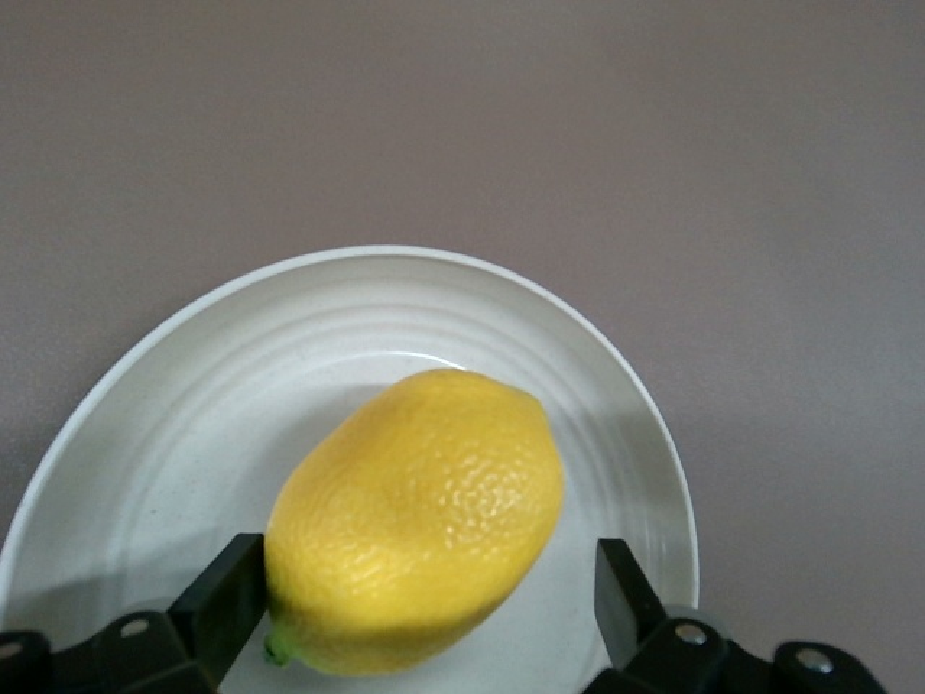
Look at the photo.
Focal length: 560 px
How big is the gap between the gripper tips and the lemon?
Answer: 5 cm
